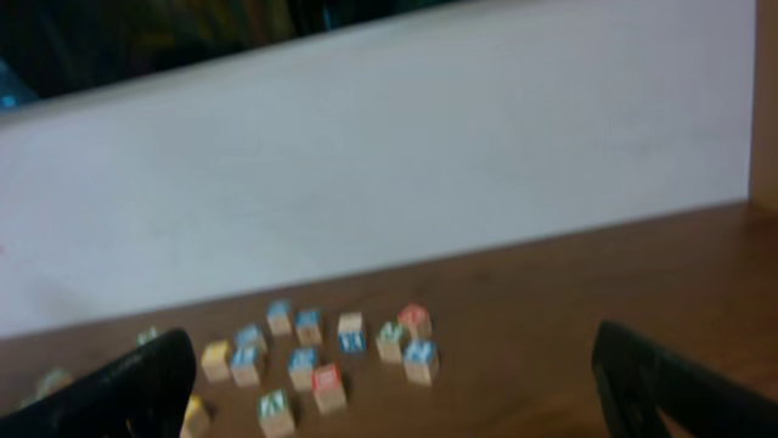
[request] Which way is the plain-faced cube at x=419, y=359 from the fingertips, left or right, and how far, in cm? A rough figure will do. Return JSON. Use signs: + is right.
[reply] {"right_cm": 4}
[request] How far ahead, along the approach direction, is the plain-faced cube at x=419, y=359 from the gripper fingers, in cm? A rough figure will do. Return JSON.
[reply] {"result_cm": 25}
